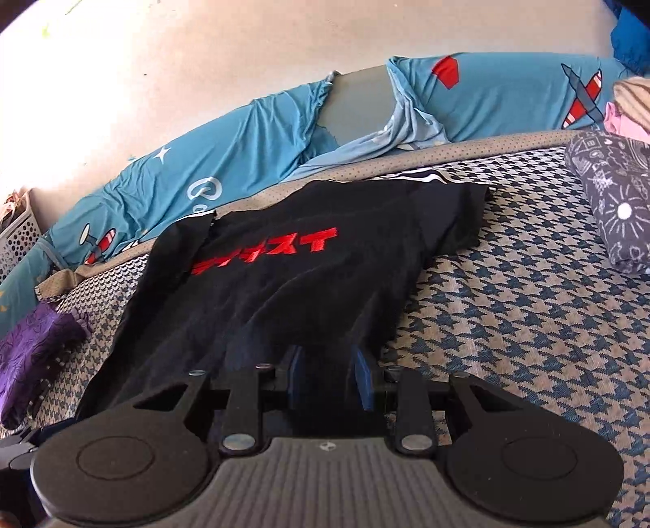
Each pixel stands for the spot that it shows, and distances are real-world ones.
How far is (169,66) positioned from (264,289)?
1.741ft

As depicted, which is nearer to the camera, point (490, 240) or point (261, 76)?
point (490, 240)

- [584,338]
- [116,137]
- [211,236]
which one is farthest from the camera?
[116,137]

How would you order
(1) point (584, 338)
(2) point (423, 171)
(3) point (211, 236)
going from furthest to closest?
(3) point (211, 236) → (2) point (423, 171) → (1) point (584, 338)

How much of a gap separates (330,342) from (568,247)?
0.255 meters

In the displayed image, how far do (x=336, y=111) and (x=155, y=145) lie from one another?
41.7cm

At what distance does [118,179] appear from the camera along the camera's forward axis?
1.730ft

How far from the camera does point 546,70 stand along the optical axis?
0.338m

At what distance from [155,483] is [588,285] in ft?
1.018

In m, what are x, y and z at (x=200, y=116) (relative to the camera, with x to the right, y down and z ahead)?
(-0.260, -0.341, 0.520)

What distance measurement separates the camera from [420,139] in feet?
1.401

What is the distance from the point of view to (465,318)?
225 mm

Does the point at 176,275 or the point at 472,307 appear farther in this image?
the point at 176,275

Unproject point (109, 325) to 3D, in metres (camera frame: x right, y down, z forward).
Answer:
(-0.361, 0.072, 0.406)

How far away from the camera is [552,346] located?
0.577 feet

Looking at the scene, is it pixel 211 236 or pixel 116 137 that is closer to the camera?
pixel 211 236

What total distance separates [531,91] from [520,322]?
0.451 m

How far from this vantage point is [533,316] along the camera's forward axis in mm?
202

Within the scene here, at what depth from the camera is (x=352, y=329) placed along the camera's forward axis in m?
0.246

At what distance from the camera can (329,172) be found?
457 millimetres

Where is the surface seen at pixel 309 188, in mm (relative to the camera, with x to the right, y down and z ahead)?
(-24, -131, 412)

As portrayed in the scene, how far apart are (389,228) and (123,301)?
1.479 feet

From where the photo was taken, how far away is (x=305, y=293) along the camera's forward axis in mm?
286
